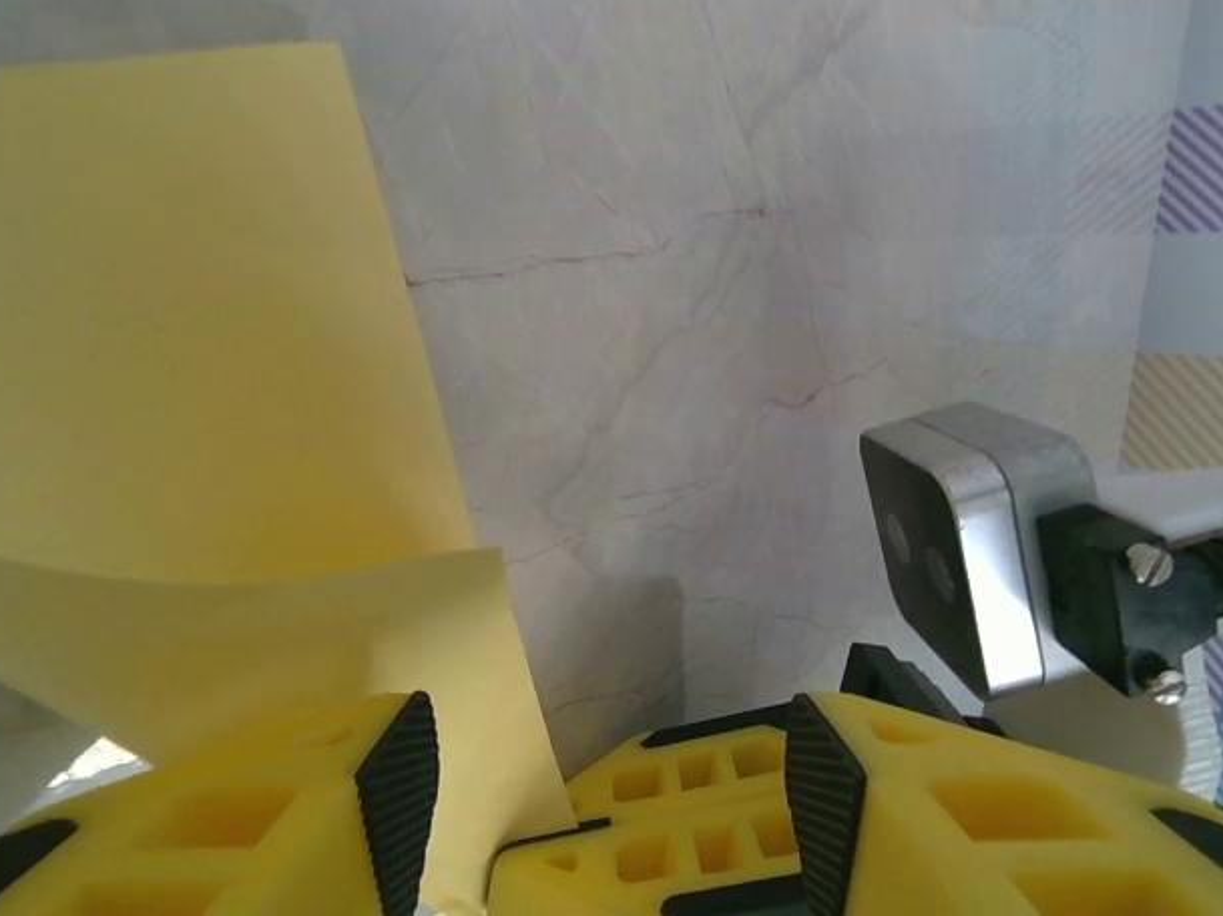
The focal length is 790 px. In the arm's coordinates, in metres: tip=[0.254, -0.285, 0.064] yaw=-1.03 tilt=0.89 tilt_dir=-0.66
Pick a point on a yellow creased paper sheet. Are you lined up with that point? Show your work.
Yellow creased paper sheet: at (209, 428)
Where the gripper would land if lowered vertically: (408, 642)
Offset right in the picture ≈ -0.026 m
Offset up in the picture ≈ 0.036 m
Picture right, in the arm's axes = (cos(yaw), sin(yaw)) = (cos(-1.03), sin(-1.03)) = (0.515, -0.857)
Picture up, in the arm's axes = (-sin(yaw), cos(yaw)) = (0.857, 0.515)
Move = offset right × picture right + offset up × picture up = -0.026 × (0.515, -0.857) + 0.036 × (0.857, 0.515) = (0.017, 0.041) m
New position = tip + move = (0.254, -0.285) + (0.017, 0.041) = (0.271, -0.244) m
Length of the move = √(0.017² + 0.041²) = 0.044 m
Lined up (within 0.02 m)? 0.044 ≥ 0.02, so no
